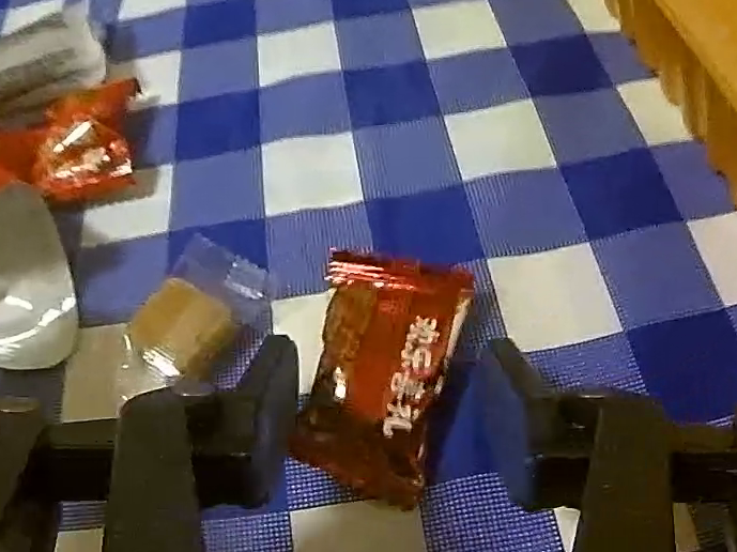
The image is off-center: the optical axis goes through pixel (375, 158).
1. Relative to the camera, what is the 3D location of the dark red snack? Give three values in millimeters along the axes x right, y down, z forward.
(0, 44, 164)
